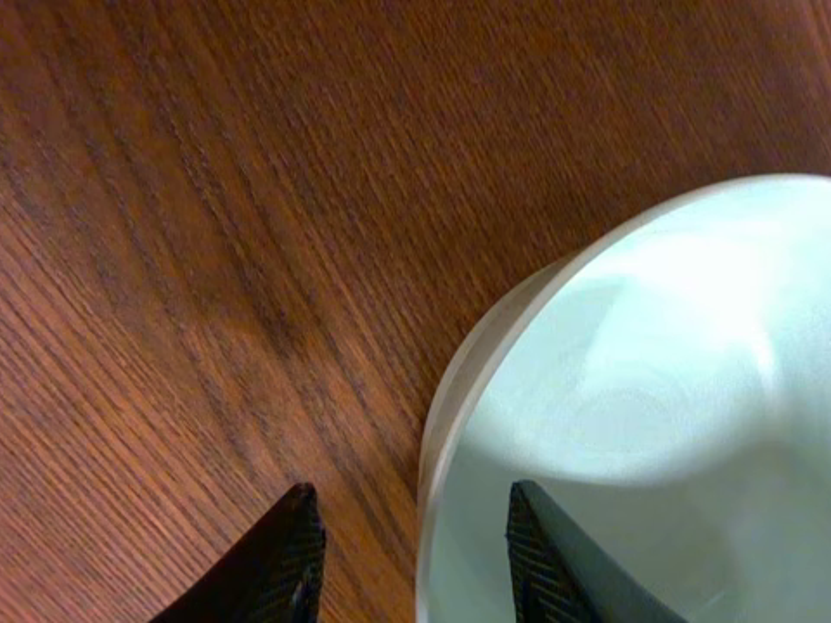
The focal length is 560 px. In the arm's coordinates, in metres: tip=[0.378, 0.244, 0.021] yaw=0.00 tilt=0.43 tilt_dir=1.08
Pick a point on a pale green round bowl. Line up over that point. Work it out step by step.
Pale green round bowl: at (696, 398)
Going straight down, the gripper lands at: (387, 453)
Offset right in the picture ≈ 0.079 m
Offset up in the picture ≈ 0.009 m
Picture right, in the arm's axes = (cos(yaw), sin(yaw)) = (cos(0.00), sin(0.00)) = (1.000, 0.000)
Picture up, in the arm's axes = (-sin(yaw), cos(yaw)) = (0.000, 1.000)
Move = offset right × picture right + offset up × picture up = 0.079 × (1.000, 0.000) + 0.009 × (0.000, 1.000) = (0.079, 0.009) m
Target = tip + move = (0.378, 0.244) + (0.079, 0.009) = (0.457, 0.253) m
Distance to move = √(0.079² + 0.009²) = 0.080 m
Lined up to begin with (within 0.02 m)? 0.080 ≥ 0.02, so no
